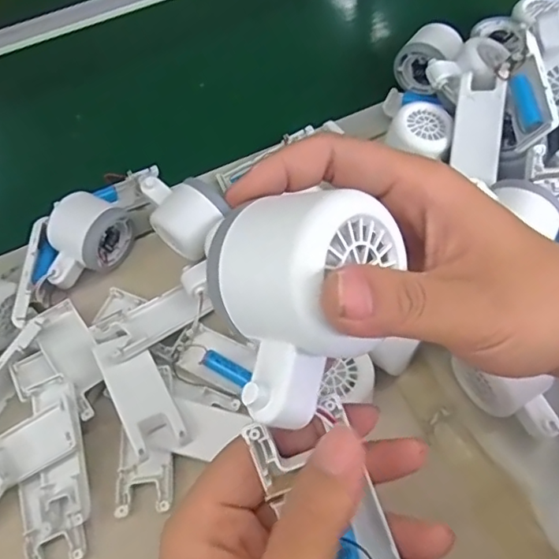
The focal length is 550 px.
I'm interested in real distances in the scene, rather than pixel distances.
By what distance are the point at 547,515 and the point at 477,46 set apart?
15.06 inches

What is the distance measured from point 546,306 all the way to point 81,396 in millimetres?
349

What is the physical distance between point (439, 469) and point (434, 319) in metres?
0.267

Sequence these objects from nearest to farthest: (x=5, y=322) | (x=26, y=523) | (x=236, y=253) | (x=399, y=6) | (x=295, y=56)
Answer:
1. (x=236, y=253)
2. (x=26, y=523)
3. (x=5, y=322)
4. (x=295, y=56)
5. (x=399, y=6)

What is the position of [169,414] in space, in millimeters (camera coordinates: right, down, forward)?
(-80, 97, 413)

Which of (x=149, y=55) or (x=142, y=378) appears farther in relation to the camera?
(x=149, y=55)

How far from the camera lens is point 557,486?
38.2 centimetres

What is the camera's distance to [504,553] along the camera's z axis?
377 mm

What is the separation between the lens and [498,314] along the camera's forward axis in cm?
18.3

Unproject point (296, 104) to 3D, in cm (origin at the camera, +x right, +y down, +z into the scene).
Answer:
(2.4, -23.8, 73.7)

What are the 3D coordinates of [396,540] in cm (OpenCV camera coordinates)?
(4.6, 10.1, 22.1)

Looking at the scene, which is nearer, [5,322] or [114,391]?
[114,391]

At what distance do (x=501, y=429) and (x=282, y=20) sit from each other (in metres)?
0.563

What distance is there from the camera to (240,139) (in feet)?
2.527

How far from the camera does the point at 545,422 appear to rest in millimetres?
382

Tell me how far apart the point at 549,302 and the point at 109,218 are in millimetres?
387

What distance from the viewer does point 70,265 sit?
1.578ft

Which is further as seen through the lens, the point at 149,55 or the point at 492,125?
the point at 149,55

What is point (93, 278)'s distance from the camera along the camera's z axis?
0.508 meters

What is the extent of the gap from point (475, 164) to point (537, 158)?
0.178ft

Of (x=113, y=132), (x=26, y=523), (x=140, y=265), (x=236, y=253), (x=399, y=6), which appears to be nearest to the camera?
(x=236, y=253)

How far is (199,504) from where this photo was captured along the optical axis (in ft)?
0.680

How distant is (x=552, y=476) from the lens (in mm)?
384
